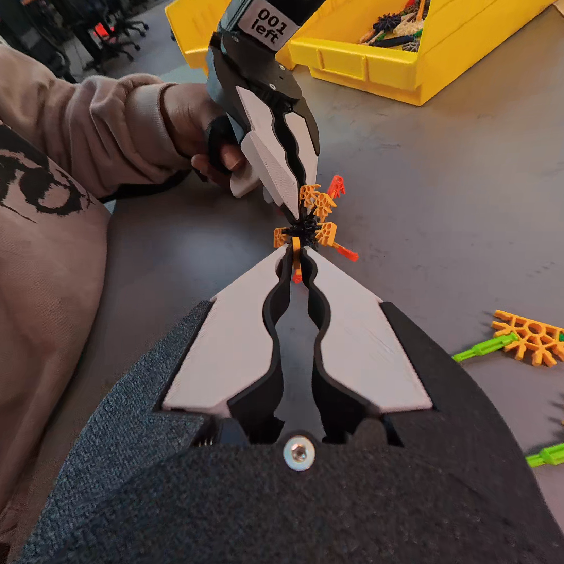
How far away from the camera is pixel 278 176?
179mm

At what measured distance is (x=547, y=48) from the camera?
0.257 m

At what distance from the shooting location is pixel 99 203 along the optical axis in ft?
1.129

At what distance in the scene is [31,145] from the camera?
0.293 m

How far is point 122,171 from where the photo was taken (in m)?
0.328

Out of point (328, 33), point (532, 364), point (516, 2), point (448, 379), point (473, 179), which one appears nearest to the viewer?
point (448, 379)

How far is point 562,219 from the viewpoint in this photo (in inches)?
6.65

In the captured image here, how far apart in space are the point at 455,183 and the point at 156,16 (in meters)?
6.030

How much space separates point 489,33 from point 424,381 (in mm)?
375

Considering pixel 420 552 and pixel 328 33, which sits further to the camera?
pixel 328 33

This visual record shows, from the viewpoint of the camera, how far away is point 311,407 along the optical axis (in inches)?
6.52

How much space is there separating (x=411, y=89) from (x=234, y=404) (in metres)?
0.311

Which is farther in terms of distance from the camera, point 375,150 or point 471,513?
point 375,150

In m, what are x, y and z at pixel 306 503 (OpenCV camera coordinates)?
(0.004, 0.037, 0.046)

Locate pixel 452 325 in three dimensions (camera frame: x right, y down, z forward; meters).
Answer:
(0.105, 0.026, 0.161)

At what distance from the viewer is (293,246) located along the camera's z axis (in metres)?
0.142

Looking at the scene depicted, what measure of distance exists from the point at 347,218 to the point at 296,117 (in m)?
0.092

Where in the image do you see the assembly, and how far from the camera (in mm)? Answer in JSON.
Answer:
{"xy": [308, 227], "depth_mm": 176}

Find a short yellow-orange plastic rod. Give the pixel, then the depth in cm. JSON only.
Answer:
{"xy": [296, 259], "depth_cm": 12.6}
